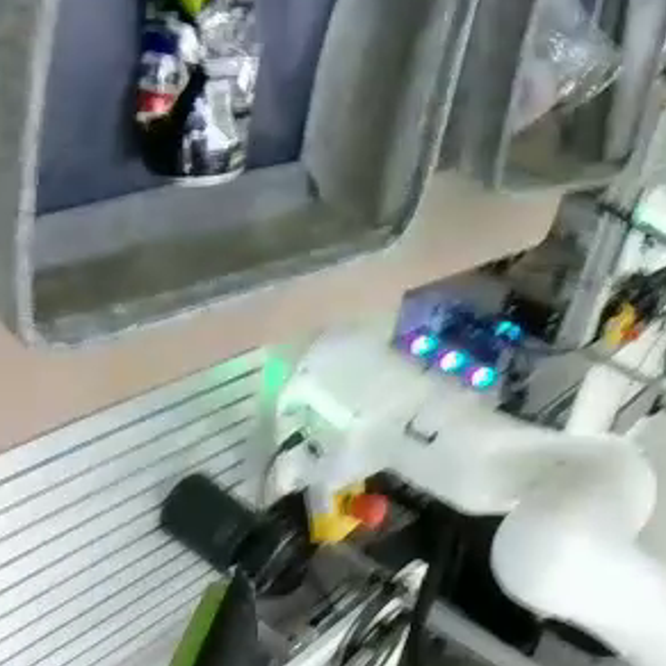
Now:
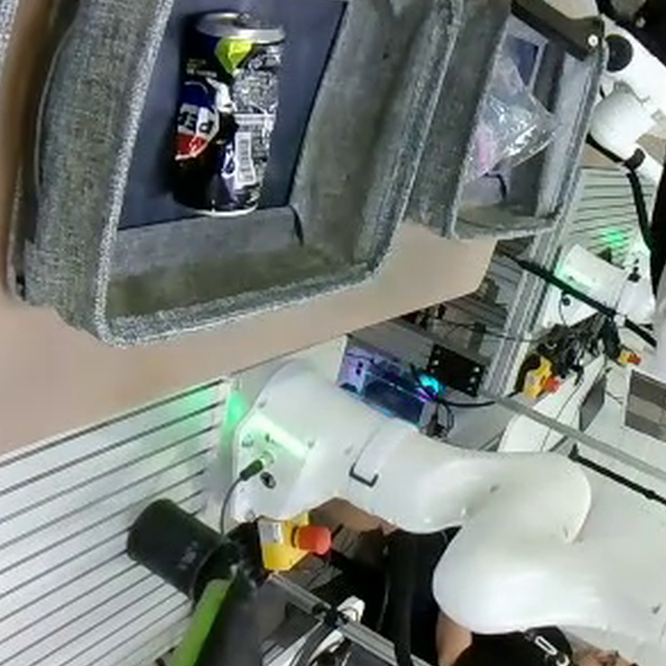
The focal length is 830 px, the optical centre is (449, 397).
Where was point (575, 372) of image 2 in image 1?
[659, 319]
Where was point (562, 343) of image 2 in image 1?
[644, 289]
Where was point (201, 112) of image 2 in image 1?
[165, 62]
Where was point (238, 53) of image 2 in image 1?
out of view
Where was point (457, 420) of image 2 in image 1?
[534, 367]
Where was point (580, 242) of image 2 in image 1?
[664, 182]
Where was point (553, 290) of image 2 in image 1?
[634, 234]
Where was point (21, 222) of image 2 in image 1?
out of view
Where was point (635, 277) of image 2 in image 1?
out of view
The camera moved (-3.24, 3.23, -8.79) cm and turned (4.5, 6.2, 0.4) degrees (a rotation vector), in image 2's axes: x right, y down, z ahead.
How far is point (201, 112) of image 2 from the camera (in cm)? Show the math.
Match in image 1: (165, 62)
Lens distortion: too large to triangulate
Depth by eye ≈ 43.3 cm
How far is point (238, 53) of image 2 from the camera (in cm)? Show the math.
Match in image 1: out of view, so can't triangulate
Depth by eye ≈ 40.9 cm
